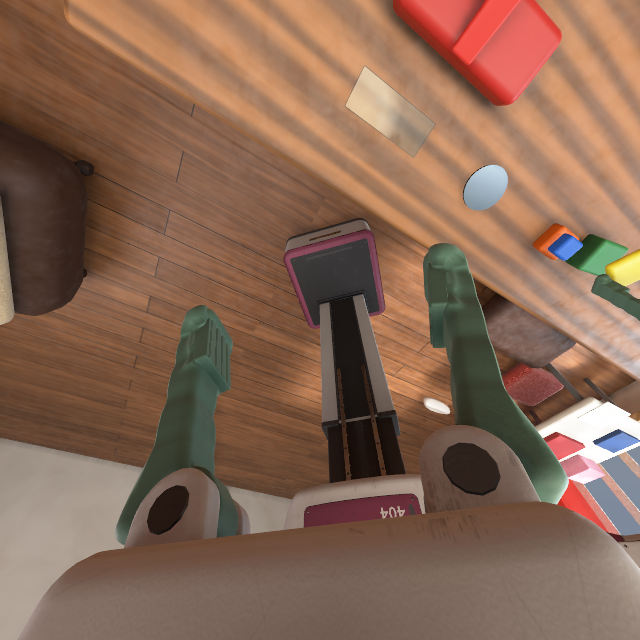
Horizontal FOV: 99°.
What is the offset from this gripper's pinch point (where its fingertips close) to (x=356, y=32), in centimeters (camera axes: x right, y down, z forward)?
(4.8, -35.8, 21.0)

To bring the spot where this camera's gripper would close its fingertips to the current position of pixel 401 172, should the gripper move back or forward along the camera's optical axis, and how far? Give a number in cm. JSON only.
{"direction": "forward", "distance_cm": 30.5}

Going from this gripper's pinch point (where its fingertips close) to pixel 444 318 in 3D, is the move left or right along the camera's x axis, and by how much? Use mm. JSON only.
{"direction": "right", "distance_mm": 43}

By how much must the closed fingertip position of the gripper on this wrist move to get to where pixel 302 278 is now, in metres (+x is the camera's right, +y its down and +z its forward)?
(-0.075, -0.171, 1.039)

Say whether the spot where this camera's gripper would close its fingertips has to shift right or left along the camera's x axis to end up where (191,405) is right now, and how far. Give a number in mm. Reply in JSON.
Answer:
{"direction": "left", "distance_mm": 42}

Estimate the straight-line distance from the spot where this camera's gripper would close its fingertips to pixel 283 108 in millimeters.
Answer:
394

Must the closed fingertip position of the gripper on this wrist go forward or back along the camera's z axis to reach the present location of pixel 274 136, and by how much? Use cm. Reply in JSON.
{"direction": "forward", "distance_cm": 27.4}

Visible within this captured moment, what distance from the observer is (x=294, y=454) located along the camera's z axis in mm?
2528

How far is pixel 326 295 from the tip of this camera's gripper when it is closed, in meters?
1.10

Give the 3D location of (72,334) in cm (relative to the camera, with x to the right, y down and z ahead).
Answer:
(-151.1, 8.9, 164.8)

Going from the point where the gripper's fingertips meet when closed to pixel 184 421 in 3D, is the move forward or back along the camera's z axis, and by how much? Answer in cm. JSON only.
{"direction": "back", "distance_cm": 5.2}

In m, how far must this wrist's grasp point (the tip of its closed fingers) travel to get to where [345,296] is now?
1.10

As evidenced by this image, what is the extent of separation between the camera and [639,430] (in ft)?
5.00

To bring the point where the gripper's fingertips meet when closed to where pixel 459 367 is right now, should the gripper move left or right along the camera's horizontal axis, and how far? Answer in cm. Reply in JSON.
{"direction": "right", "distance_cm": 3.8}

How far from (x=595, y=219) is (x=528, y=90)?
272 mm

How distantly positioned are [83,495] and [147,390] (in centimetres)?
128.6

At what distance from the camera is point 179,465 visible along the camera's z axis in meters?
0.07

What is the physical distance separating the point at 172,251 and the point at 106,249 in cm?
32.1

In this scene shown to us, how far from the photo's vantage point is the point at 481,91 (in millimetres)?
370

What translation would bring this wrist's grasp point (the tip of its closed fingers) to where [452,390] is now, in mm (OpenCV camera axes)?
(39, 30, -58)
